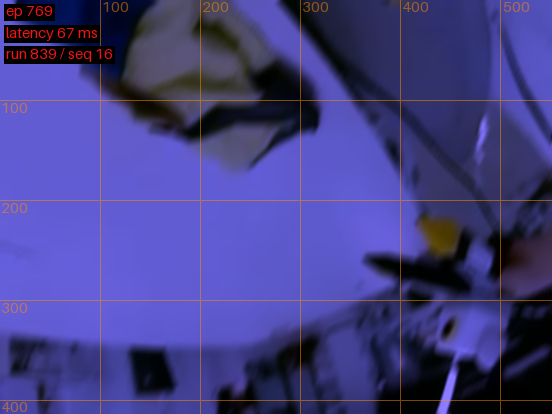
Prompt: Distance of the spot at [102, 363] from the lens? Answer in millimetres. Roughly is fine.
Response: about 2718 mm

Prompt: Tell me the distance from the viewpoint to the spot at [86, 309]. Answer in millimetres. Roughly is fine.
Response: about 877 mm

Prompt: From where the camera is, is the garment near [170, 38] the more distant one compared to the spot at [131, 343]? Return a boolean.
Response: false

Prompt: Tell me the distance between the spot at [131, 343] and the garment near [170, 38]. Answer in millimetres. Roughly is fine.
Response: about 1349 mm

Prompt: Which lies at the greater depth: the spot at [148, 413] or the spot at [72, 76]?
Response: the spot at [148, 413]

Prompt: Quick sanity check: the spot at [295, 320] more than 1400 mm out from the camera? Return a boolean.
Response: true

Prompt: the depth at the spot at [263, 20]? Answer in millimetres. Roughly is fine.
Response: about 326 mm

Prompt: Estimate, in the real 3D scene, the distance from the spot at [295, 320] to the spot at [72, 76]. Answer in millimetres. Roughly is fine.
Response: about 1683 mm

